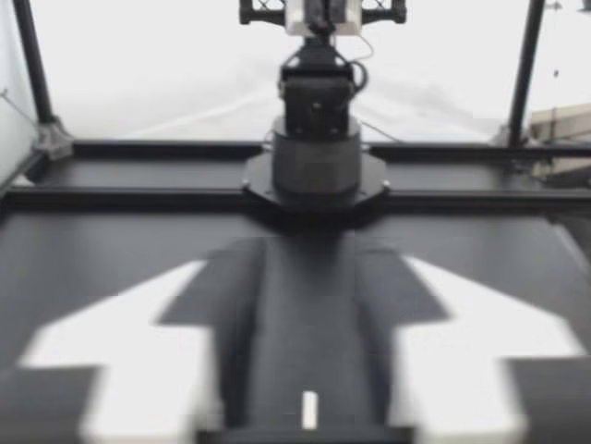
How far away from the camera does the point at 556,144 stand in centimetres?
95.0

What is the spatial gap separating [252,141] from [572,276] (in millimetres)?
529

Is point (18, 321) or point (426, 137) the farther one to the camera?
point (426, 137)

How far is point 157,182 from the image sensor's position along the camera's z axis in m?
0.864

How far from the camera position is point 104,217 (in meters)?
0.774

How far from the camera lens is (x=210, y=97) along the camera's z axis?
1.101 metres

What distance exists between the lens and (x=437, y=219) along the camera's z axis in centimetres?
77.1

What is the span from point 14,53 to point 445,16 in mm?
718

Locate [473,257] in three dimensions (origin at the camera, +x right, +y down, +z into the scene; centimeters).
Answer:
(18.7, 4.5, 69.1)

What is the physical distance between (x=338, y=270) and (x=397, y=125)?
0.516m

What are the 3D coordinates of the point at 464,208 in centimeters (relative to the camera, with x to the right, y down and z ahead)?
(20.3, -1.4, 79.8)

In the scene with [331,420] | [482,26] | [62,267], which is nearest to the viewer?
[331,420]

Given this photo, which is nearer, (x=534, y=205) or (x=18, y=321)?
(x=18, y=321)

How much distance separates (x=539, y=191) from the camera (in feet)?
2.638

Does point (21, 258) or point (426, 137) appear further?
point (426, 137)

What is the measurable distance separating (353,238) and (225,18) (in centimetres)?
53.3

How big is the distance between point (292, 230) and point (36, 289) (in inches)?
11.79

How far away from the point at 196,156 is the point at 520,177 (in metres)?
0.504

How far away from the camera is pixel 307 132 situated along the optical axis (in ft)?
2.461

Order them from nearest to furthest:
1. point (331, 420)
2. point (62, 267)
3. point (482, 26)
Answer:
point (331, 420)
point (62, 267)
point (482, 26)

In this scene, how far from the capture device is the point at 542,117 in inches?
42.36

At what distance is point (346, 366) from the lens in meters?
0.530

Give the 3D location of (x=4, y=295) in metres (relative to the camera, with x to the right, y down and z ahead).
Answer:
(-0.328, 0.081, 0.622)
